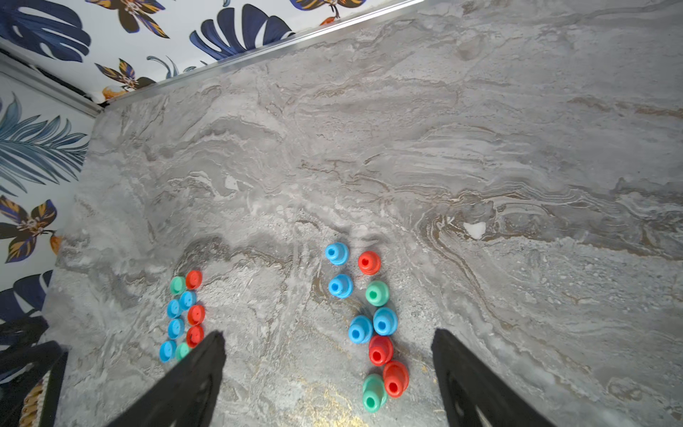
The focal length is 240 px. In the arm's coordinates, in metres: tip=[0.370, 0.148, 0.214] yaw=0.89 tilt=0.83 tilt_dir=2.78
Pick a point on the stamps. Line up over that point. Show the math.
Stamps: pixel (360, 328)
Where the gripper would land: (385, 312)
Error right in the picture ≈ -0.025 m
Error up in the picture ≈ -0.014 m
Picture right, in the arm's axes = (cos(yaw), sin(yaw)) = (cos(0.89), sin(0.89)) = (0.629, 0.777)
Picture up, in the arm's axes = (-sin(yaw), cos(yaw)) = (-0.777, 0.629)
Move = error right × picture right + error up × picture up = -0.025 × (0.629, 0.777) + (-0.014) × (-0.777, 0.629) = (-0.005, -0.028) m
Goal = tip + move = (0.370, 0.148) + (-0.005, -0.028) = (0.365, 0.120) m
Length of the move = √((-0.005)² + (-0.028)²) = 0.028 m
Lined up before moving (within 0.02 m)? 0.028 ≥ 0.02, so no
